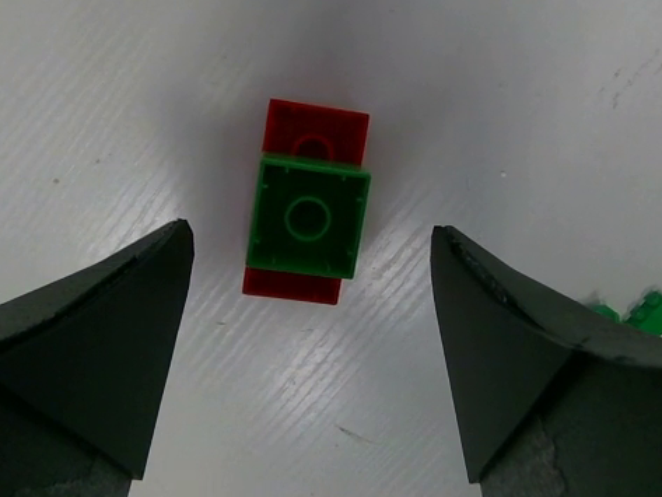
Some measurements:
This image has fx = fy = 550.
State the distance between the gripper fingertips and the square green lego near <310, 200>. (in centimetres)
Around 1.1 centimeters

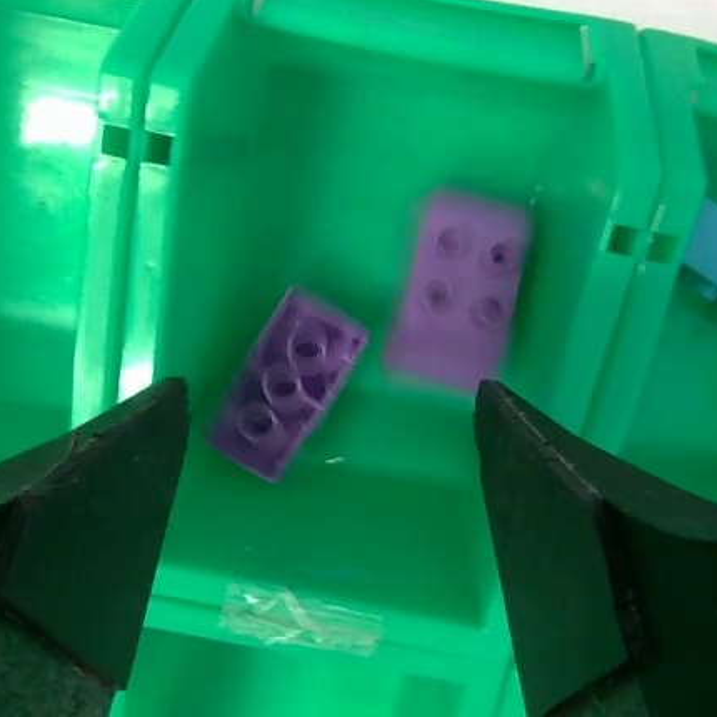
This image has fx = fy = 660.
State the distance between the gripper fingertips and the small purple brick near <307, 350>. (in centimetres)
Around 8.0 centimeters

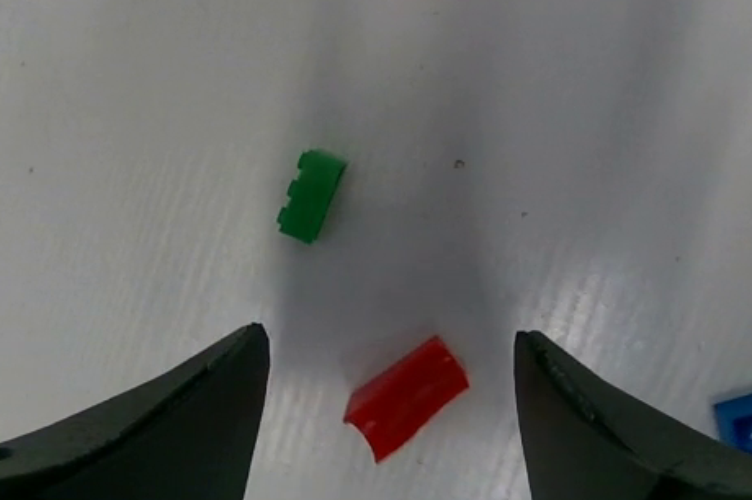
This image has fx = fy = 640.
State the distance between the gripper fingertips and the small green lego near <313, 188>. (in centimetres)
Around 5.0 centimeters

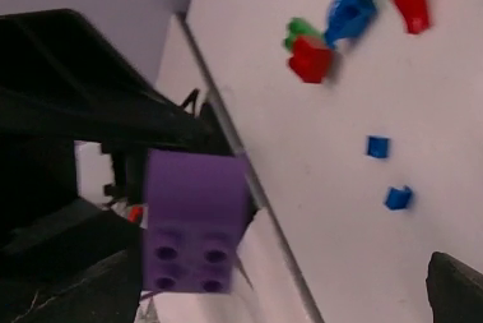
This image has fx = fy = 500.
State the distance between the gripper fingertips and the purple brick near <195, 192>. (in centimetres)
Around 3.6 centimeters

